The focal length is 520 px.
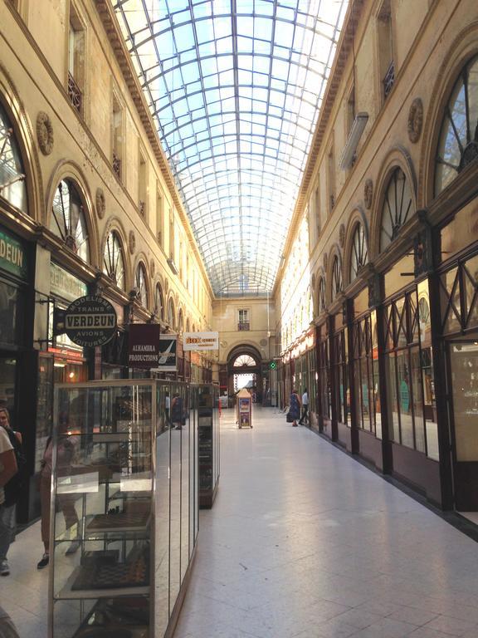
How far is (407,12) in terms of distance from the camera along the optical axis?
28.8 feet

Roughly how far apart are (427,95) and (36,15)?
20.7ft

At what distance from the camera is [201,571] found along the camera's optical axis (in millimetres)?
4973

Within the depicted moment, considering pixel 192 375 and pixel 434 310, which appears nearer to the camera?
pixel 434 310

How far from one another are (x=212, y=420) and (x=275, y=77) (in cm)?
1655

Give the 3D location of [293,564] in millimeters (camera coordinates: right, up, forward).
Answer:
(543, -2451, 5176)

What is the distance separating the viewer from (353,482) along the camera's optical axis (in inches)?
373

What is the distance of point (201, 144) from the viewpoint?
1017 inches

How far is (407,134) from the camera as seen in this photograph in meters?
8.75

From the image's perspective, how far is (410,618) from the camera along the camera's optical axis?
3916mm

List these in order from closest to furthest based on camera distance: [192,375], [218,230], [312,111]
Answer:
[312,111]
[192,375]
[218,230]

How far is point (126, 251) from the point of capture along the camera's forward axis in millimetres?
14398

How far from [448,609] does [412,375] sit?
16.6 ft

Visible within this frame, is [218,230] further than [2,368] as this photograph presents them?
Yes

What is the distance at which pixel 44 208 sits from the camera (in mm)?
8250

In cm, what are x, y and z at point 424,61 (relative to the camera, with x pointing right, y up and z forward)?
(284, 394, 794)

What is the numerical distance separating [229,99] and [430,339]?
1836 centimetres

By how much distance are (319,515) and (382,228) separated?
6063 millimetres

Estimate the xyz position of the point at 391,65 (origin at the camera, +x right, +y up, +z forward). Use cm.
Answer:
(296, 493, 1007)

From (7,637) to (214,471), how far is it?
5.65 metres

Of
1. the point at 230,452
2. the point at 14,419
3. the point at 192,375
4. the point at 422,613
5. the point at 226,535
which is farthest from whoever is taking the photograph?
the point at 192,375

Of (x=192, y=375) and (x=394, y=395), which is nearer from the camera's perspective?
(x=394, y=395)

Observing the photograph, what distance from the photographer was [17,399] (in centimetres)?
740
